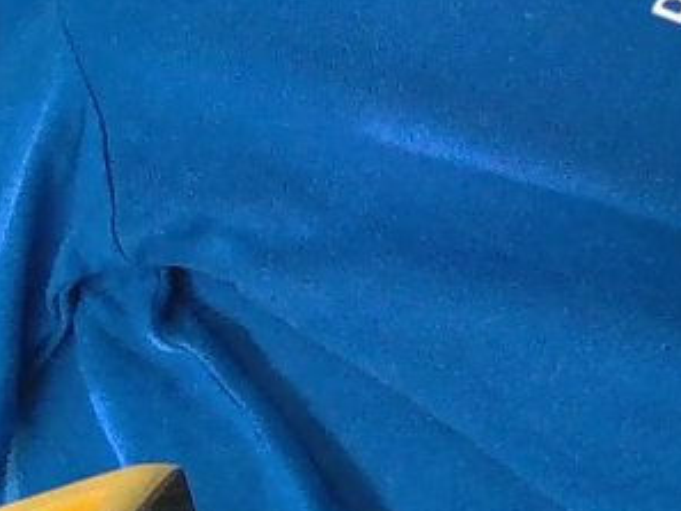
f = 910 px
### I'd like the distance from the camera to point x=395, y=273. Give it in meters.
0.194 meters or so.

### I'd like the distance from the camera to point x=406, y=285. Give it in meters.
0.192 meters or so.

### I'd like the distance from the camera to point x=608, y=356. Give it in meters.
0.166 meters or so.

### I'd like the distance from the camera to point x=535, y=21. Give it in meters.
0.183 meters or so.

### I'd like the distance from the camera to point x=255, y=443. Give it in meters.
0.210 meters or so.

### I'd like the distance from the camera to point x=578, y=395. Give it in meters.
0.169 meters or so.

